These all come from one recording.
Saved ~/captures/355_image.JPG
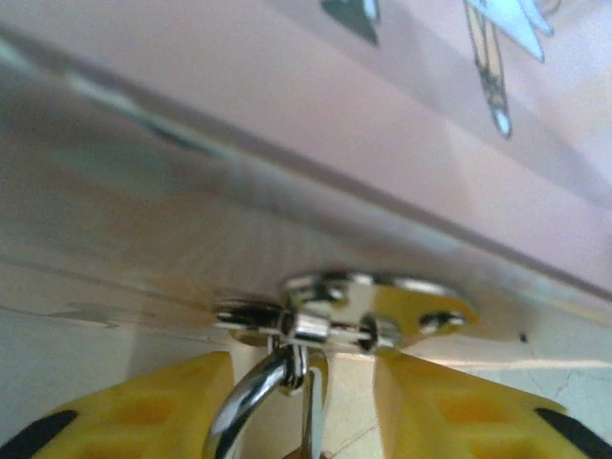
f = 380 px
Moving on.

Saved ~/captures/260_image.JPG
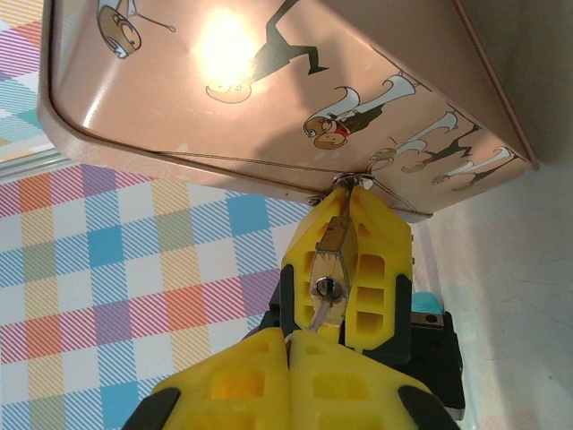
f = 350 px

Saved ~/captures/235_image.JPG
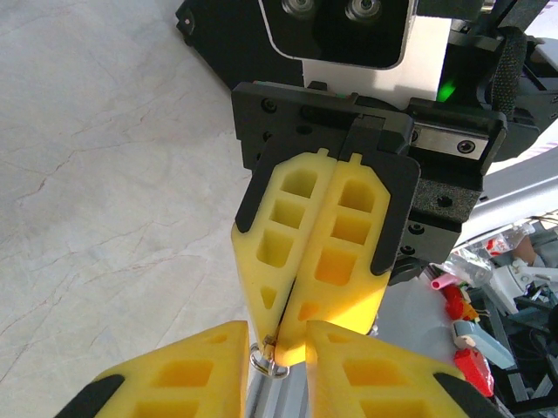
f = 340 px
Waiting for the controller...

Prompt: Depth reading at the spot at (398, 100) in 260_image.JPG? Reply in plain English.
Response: Along the camera's viewing axis, the spot at (398, 100) in 260_image.JPG is 12.2 cm out.

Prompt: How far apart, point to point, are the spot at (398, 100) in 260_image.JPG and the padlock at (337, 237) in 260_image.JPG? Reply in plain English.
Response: The spot at (398, 100) in 260_image.JPG and the padlock at (337, 237) in 260_image.JPG are 5.2 cm apart.

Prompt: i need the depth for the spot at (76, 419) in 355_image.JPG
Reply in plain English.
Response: The camera sees the spot at (76, 419) in 355_image.JPG at a depth of 6.1 cm.

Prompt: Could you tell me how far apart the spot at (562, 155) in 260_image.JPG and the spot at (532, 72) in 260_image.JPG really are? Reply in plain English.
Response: Between the spot at (562, 155) in 260_image.JPG and the spot at (532, 72) in 260_image.JPG, the distance is 5.1 cm.

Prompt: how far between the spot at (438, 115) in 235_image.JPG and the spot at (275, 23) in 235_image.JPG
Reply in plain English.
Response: The distance of the spot at (438, 115) in 235_image.JPG from the spot at (275, 23) in 235_image.JPG is about 6.7 cm.

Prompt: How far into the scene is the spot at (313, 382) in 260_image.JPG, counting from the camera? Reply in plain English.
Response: Relative to the camera, the spot at (313, 382) in 260_image.JPG sits at a depth of 6.9 cm.

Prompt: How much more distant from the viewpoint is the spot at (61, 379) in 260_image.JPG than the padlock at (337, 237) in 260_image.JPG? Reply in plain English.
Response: Behind the padlock at (337, 237) in 260_image.JPG, at a greater camera distance, sits the spot at (61, 379) in 260_image.JPG, by 66.2 cm.

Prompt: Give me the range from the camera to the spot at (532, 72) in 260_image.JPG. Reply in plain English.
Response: Relative to the camera, the spot at (532, 72) in 260_image.JPG sits at a depth of 20.0 cm.

